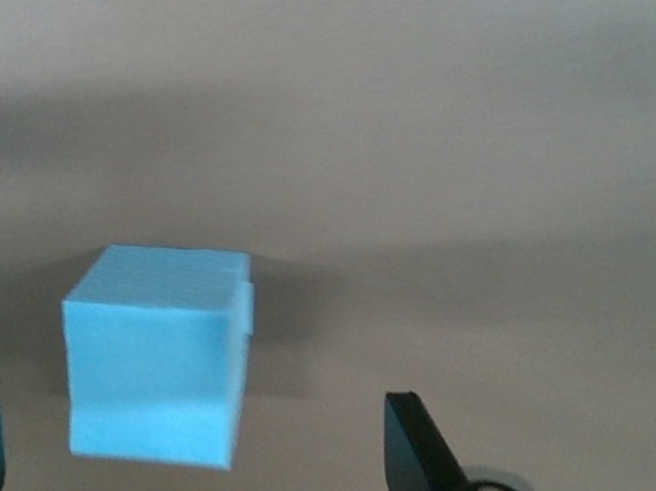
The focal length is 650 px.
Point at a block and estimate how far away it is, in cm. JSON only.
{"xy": [155, 356], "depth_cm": 21.5}
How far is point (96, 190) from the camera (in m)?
0.273
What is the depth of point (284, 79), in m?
0.254
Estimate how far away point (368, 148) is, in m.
0.257
